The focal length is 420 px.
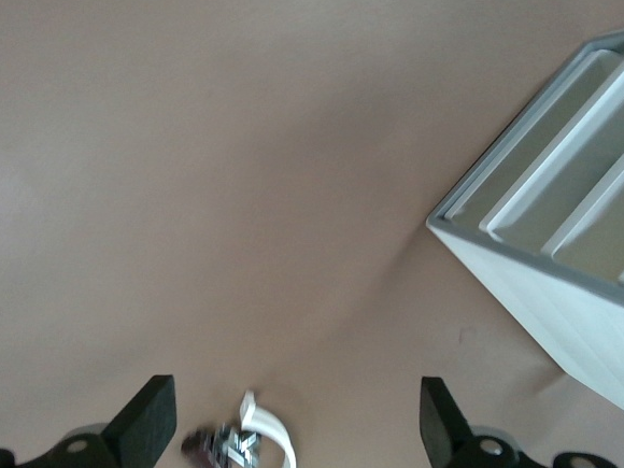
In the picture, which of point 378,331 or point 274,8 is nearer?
point 274,8

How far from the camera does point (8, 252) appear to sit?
1.154 ft

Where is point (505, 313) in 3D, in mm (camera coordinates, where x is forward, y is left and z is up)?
(533, -252, -104)

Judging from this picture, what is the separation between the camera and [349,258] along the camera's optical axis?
0.447m

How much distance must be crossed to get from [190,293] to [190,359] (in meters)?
0.073

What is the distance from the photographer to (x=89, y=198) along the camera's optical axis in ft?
1.179

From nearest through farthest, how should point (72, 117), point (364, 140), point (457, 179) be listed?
point (72, 117)
point (364, 140)
point (457, 179)

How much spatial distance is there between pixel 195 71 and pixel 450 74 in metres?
0.252

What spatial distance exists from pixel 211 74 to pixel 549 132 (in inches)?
13.22

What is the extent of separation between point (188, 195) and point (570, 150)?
360mm

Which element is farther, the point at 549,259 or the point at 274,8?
the point at 274,8

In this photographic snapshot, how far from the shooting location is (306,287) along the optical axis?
0.440 m

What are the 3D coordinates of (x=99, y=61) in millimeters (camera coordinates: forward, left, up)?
(336, 169, 137)

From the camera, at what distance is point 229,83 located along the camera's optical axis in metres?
0.368

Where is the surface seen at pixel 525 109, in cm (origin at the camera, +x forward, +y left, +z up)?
(45.8, -23.8, 13.9)

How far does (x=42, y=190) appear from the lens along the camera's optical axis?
1.141ft

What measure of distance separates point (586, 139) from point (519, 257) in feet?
0.514

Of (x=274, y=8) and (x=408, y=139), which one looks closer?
(x=274, y=8)

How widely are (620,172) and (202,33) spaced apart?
0.362 meters

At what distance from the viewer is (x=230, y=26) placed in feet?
1.170

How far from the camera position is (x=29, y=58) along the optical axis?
323 mm

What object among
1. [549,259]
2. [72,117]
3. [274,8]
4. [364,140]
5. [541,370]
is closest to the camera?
[549,259]

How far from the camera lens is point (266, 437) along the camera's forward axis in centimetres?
47.0
